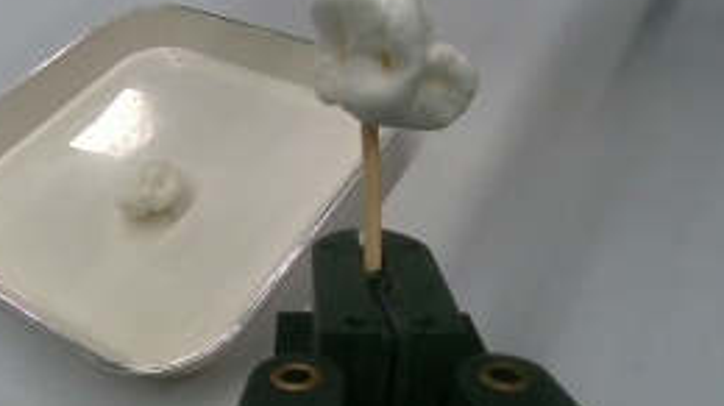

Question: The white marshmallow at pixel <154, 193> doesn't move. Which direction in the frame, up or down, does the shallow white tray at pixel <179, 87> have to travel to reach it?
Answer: Down

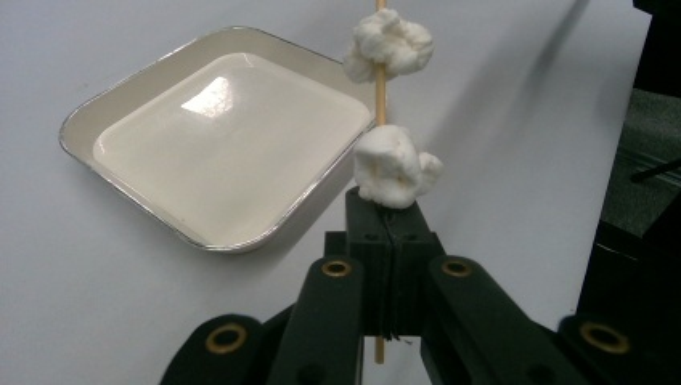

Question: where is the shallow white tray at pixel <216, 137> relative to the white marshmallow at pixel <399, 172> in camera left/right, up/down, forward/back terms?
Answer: 0.092 m left / 0.029 m up / 0.123 m forward

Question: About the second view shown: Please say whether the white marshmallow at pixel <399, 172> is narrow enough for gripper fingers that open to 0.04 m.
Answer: Yes

